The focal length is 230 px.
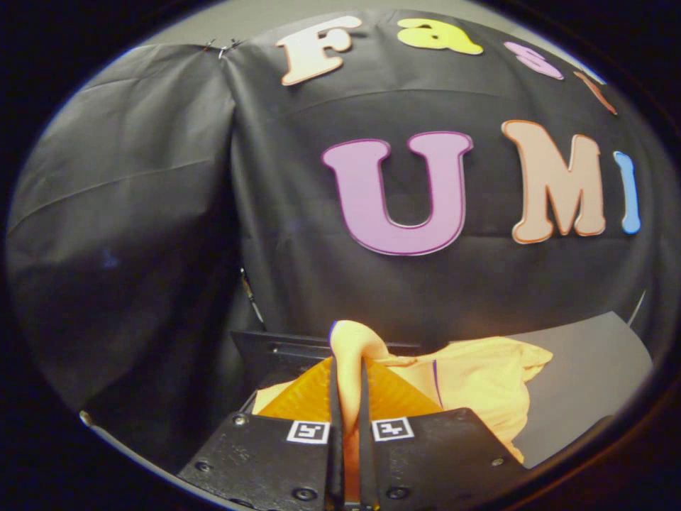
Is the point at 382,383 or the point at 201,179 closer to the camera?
the point at 382,383

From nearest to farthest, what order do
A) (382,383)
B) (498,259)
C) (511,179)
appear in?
(382,383) < (511,179) < (498,259)

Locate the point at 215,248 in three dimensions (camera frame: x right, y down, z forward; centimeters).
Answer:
(-27.0, -1.9, 45.0)

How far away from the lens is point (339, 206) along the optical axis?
1.705ft

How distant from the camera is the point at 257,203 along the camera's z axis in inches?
19.76

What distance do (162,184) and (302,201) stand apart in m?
0.321

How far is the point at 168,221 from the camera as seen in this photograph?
336 millimetres

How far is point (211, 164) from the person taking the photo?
1.332ft

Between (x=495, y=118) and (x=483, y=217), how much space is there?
0.854 ft

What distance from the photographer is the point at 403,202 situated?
0.469m

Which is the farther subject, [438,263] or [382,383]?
[438,263]

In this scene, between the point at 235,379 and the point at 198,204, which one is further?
the point at 235,379

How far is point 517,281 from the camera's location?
0.424 meters

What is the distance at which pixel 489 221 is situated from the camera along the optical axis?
1.346 feet

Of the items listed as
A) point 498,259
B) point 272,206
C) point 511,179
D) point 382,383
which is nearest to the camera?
point 382,383

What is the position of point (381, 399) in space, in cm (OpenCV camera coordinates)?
(1.8, 7.4, 8.5)

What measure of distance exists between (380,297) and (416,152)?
387mm

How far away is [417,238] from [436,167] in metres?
0.181

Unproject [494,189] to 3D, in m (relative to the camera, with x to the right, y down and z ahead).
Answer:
(0.311, -0.159, 0.384)

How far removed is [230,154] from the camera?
44.3cm

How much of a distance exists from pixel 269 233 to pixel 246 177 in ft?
0.536

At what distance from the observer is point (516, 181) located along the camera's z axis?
356 mm
